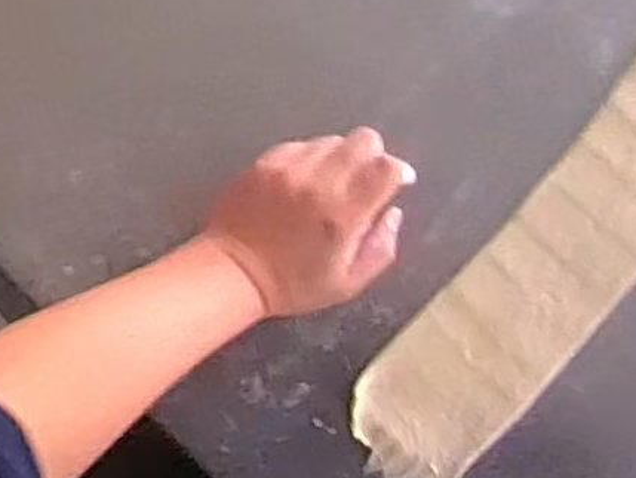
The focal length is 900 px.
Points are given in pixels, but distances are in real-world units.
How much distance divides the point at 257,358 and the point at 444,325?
0.136 meters

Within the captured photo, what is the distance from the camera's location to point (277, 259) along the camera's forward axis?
0.590 meters

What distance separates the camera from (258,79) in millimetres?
637

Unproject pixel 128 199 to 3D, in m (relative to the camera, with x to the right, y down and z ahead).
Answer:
(-0.135, -0.029, 0.647)

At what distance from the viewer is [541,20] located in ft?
2.008

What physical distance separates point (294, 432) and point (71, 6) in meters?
0.340

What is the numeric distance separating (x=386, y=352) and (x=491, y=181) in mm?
143

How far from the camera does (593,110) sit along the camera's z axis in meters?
0.625

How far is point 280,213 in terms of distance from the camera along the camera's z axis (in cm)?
58.4

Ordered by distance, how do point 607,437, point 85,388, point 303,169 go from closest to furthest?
point 85,388
point 303,169
point 607,437

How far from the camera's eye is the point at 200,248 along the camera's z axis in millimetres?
585

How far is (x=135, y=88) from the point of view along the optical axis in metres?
0.638

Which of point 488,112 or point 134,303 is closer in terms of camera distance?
point 134,303

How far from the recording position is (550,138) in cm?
62.8

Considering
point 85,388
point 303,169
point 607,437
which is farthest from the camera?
point 607,437

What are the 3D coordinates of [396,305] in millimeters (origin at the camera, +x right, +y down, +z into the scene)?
(57, 47, 643)

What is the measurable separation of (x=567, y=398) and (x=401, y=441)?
0.404 feet

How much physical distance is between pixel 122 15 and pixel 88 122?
7.9cm

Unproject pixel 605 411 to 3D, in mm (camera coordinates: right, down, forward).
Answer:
(208, 124, 651)

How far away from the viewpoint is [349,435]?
655 mm

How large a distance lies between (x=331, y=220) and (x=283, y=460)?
0.636 ft

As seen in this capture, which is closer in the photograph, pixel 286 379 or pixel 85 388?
pixel 85 388

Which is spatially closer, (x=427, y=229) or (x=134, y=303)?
(x=134, y=303)
